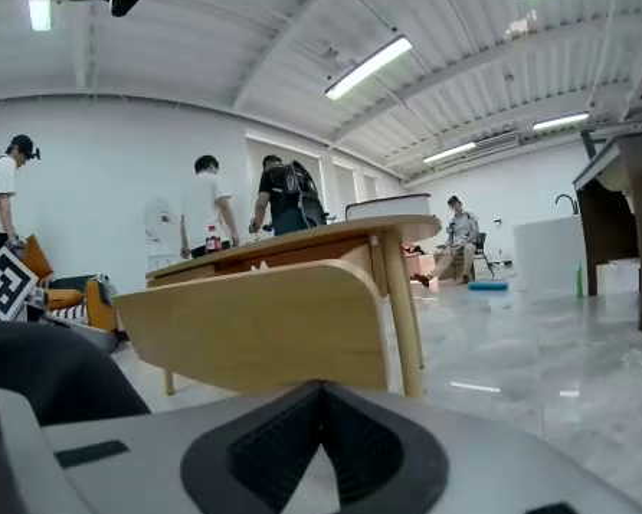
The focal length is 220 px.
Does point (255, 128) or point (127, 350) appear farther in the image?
point (255, 128)

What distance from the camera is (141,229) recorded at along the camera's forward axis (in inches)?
74.39

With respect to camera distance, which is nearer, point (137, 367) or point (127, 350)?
point (137, 367)

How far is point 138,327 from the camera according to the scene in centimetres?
23.8

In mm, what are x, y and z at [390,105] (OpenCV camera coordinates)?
(1038, -2317, 2915)

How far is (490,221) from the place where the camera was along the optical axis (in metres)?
4.07

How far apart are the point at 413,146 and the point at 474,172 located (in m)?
1.52

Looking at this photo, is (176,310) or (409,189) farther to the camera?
(409,189)

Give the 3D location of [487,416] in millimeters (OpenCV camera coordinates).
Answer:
(383, 359, 347)

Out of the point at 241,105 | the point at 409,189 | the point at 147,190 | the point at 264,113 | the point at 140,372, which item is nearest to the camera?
the point at 140,372

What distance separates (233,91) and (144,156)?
1.44 metres

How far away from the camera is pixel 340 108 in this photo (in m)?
3.19

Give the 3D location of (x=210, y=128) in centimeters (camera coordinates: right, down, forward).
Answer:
(-143.8, -170.2, 251.9)

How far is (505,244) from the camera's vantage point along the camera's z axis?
386.0 cm

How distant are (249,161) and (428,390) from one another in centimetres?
327.6

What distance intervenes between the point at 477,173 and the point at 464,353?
512.3 centimetres

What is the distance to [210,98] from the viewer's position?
2.39 metres

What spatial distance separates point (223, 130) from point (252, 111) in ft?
1.72

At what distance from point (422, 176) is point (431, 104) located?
88.73 inches

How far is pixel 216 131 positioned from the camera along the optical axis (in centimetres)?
257.4

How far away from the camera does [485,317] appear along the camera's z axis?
3.424ft

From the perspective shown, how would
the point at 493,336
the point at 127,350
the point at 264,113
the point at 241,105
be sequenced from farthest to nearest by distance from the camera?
the point at 264,113
the point at 241,105
the point at 127,350
the point at 493,336

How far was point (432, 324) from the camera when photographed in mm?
1141
